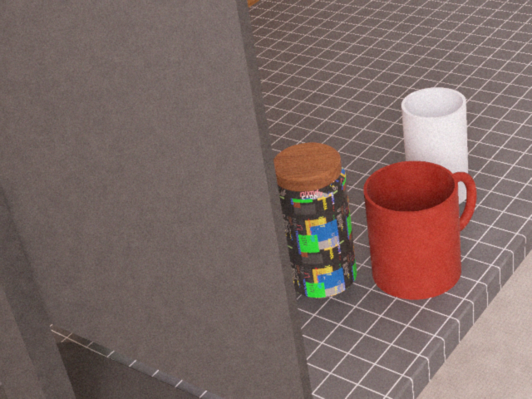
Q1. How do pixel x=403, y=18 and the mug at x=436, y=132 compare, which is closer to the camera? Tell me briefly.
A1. Going with the mug at x=436, y=132.

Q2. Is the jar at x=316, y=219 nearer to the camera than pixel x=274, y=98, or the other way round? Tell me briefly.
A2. Looks like the jar at x=316, y=219.

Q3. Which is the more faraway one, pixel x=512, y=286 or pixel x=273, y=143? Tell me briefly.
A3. That's pixel x=512, y=286.

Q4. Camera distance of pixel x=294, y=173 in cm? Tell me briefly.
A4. The depth is 85.8 cm.

